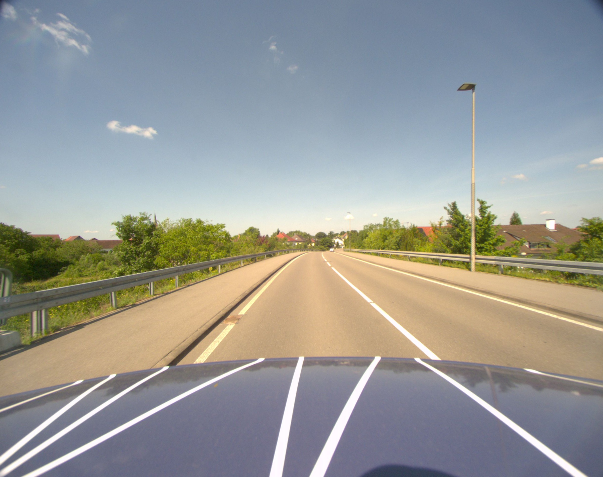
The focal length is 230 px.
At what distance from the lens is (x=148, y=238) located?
15143 mm

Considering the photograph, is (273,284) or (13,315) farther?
(273,284)

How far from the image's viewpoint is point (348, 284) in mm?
8727

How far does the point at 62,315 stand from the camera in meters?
4.33

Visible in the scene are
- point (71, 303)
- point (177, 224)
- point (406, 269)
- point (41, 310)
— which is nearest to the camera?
point (41, 310)

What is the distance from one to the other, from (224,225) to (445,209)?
15.2 metres

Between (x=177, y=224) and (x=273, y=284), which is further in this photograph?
(x=177, y=224)

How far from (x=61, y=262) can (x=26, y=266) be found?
15.0 metres

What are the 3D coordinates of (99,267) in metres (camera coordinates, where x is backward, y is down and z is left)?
(-69.78, 9.12, 62.59)

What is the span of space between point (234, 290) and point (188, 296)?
1.46 metres

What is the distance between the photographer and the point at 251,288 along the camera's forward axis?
27.1 feet

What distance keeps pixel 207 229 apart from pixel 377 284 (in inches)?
526

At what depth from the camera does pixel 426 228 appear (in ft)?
164

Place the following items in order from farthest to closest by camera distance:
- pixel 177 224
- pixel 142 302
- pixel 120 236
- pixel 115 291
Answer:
pixel 177 224
pixel 120 236
pixel 142 302
pixel 115 291

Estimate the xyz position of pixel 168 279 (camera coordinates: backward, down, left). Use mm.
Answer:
(-7016, 1280, 4165)

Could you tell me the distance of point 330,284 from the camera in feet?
29.2

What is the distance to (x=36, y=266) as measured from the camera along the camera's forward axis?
223 feet

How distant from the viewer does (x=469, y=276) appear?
30.2 ft

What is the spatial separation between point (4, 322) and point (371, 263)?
1698 cm

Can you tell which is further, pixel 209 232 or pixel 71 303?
pixel 209 232

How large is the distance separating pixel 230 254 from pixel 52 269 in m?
88.0

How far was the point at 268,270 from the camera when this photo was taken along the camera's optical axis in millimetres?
13867

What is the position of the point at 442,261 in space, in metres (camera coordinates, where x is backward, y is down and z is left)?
(-13.53, 1.38, -8.50)
